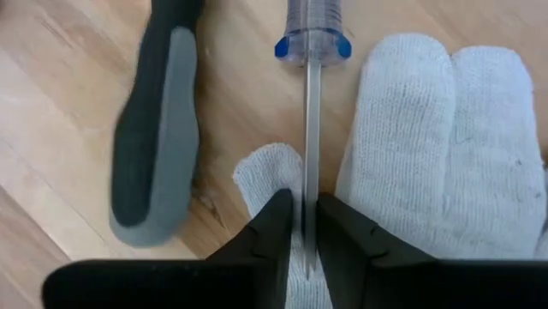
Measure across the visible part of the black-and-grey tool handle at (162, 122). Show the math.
Physical size ~ 2.5 cm
Edge pixels: (119, 119), (197, 125)
Size in the image = sqrt((197 - 119)**2 + (125 - 119)**2) = 78 px
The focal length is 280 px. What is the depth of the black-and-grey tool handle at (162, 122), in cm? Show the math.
Depth = focal length * physical size / size in the image = 280 * 2.5 / 78 = 9.0 cm
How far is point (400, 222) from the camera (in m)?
0.087
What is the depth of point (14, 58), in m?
0.116
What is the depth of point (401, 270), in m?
0.046
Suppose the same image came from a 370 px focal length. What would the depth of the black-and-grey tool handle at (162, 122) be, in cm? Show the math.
Depth = focal length * physical size / size in the image = 370 * 2.5 / 78 = 11.9 cm
